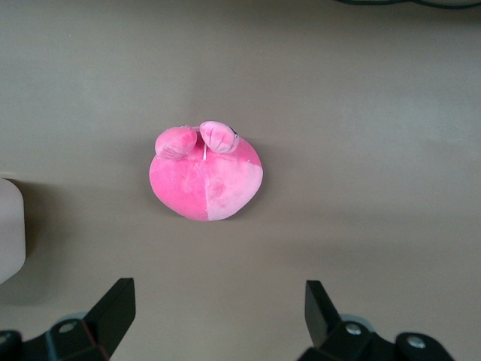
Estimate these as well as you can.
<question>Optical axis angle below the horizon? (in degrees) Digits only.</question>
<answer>83</answer>
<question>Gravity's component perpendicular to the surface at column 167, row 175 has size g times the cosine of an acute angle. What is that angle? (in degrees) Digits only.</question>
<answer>34</answer>
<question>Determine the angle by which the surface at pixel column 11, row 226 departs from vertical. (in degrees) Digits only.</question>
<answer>10</answer>
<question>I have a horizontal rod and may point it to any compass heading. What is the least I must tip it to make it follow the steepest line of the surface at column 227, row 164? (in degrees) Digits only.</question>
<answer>30</answer>
